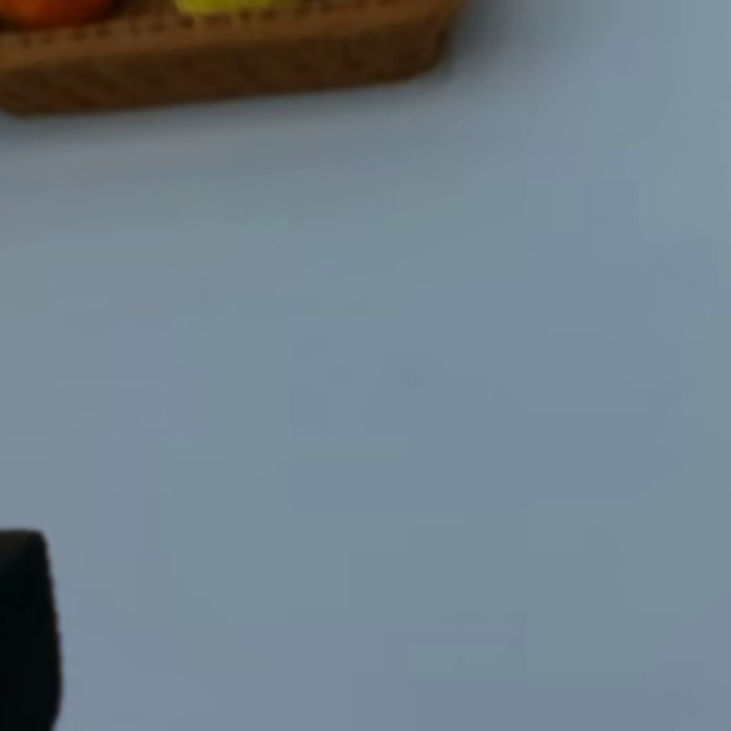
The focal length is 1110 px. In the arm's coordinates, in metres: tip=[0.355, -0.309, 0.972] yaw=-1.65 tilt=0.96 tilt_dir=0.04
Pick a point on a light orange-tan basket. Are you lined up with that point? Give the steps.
Light orange-tan basket: pixel (373, 25)
Spot straight below the gripper: below the picture
Offset right in the picture: about -0.053 m
Offset up in the picture: about 0.305 m
Picture right, in the arm's axes = (cos(yaw), sin(yaw)) = (cos(-1.65), sin(-1.65)) = (-0.079, -0.997)
Picture up, in the arm's axes = (-sin(yaw), cos(yaw)) = (0.997, -0.079)
Move = offset right * picture right + offset up * picture up = -0.053 * (-0.079, -0.997) + 0.305 * (0.997, -0.079) = (0.308, 0.029) m
Goal = tip + move = (0.355, -0.309) + (0.308, 0.029) = (0.663, -0.280) m
Length of the move = sqrt(0.308^2 + 0.029^2) = 0.309 m
Lined up (within 0.02 m)? 0.309 >= 0.02, so no
